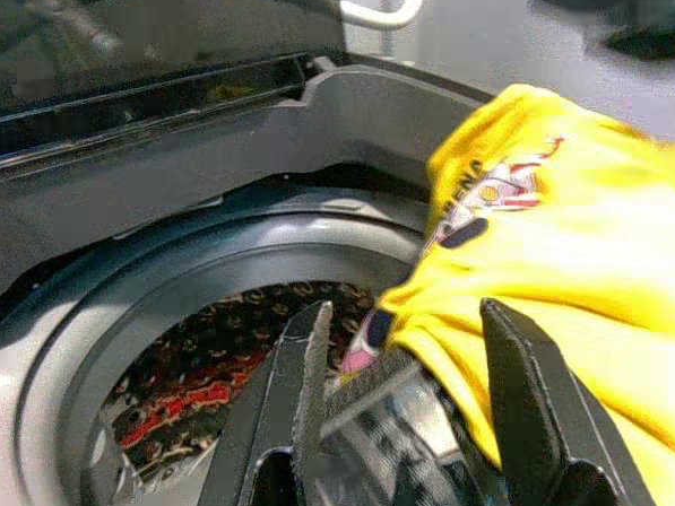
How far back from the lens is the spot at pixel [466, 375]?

135 millimetres

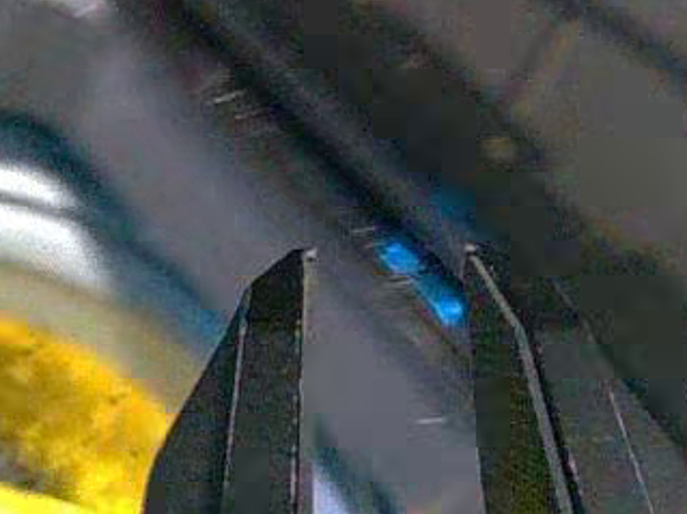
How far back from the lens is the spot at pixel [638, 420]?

79 millimetres

